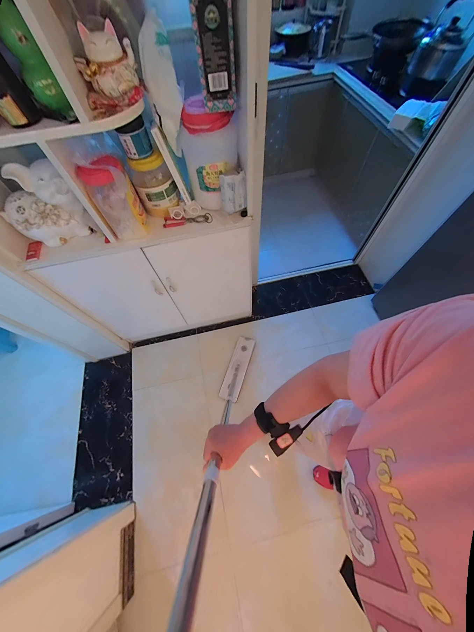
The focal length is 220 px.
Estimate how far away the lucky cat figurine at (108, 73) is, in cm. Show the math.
Opposite edges: (79, 21), (110, 115)
True size ≈ 22.0 cm
Size in pixels = sqrt((110 - 79)^2 + (115 - 21)^2) = 99 px
Depth = focal length * true size / size in pixels = 220 * 22.0 / 99 = 48.9 cm
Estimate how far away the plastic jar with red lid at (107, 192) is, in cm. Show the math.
Opposite edges: (94, 158), (138, 238)
True size ≈ 28.6 cm
Size in pixels = sqrt((138 - 94)^2 + (238 - 158)^2) = 91 px
Depth = focal length * true size / size in pixels = 220 * 28.6 / 91 = 69.1 cm
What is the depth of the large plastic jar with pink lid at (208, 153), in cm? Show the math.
Opposite edges: (200, 95), (203, 208)
True size ≈ 36.6 cm
Size in pixels = sqrt((203 - 200)^2 + (208 - 95)^2) = 113 px
Depth = focal length * true size / size in pixels = 220 * 36.6 / 113 = 71.3 cm
